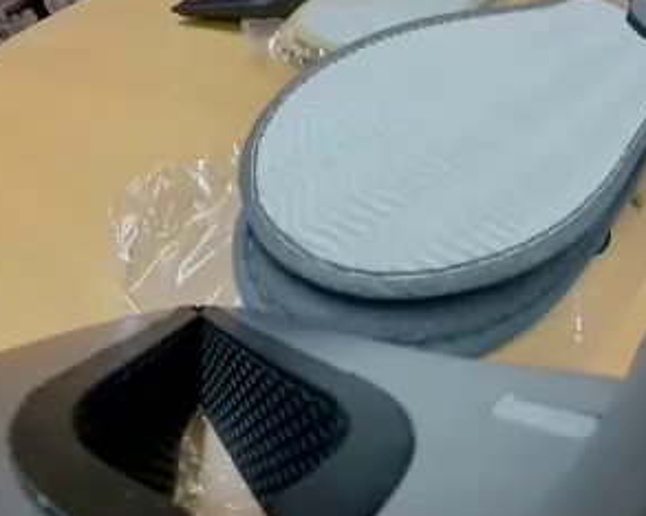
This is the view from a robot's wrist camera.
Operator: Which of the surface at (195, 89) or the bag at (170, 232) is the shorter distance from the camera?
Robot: The bag at (170, 232).
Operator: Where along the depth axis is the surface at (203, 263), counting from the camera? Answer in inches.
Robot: 5.3 in.
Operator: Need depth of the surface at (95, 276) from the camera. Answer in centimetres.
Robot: 12.5 cm.
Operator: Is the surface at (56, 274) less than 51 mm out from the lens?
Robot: No.
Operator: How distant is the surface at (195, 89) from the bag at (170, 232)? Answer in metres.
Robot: 0.124 m.
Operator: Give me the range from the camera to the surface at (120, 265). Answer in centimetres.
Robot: 13.0 cm.
